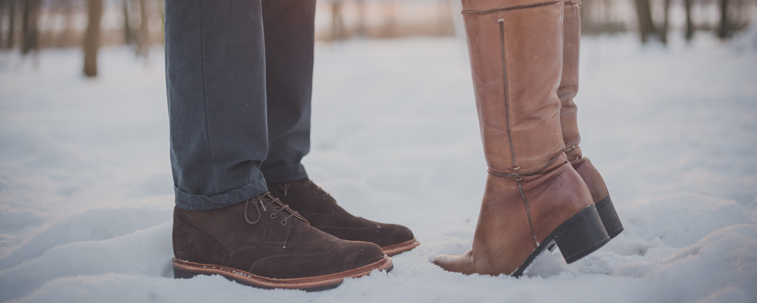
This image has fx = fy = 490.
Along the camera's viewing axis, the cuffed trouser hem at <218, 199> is 26 inches out.
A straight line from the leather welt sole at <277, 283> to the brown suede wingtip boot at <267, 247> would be 2 inches long.
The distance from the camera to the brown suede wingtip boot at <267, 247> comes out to 26 inches.
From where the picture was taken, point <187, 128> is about 25 inches away.
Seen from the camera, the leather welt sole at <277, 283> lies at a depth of 26 inches.
